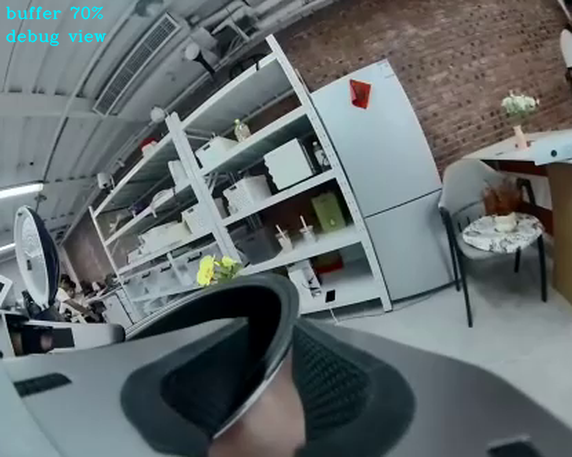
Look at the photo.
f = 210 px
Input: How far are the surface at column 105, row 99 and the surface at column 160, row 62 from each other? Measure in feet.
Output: about 2.2 ft
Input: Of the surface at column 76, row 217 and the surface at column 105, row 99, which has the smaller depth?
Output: the surface at column 105, row 99
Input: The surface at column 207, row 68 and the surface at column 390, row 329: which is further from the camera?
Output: the surface at column 207, row 68
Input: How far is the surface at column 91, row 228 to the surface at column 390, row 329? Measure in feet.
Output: about 17.0 ft
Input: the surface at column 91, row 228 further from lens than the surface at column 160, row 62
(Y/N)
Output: Y
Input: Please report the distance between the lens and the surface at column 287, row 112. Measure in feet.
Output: about 5.7 ft
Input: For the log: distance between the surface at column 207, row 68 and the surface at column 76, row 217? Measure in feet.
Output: about 15.0 ft
